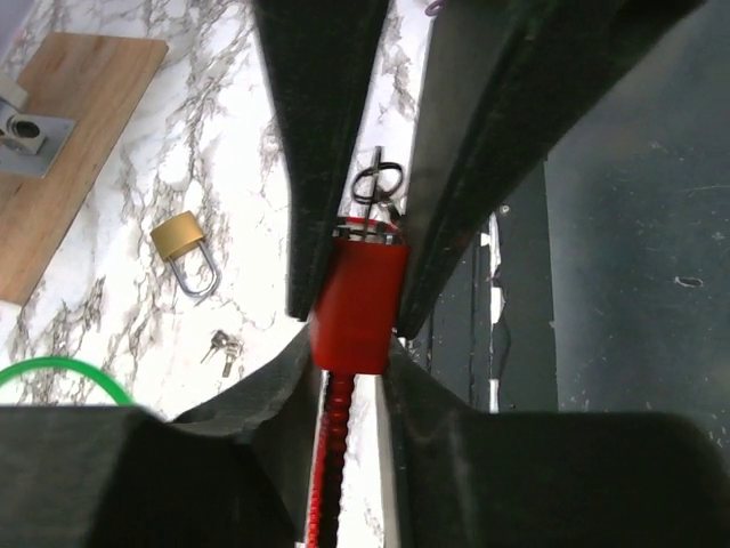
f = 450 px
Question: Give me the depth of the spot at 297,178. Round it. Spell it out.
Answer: Three inches.

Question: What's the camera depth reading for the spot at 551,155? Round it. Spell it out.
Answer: Twenty-one inches.

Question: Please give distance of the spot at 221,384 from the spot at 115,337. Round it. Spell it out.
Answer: Six inches.

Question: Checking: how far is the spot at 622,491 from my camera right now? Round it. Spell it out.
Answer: One inch.

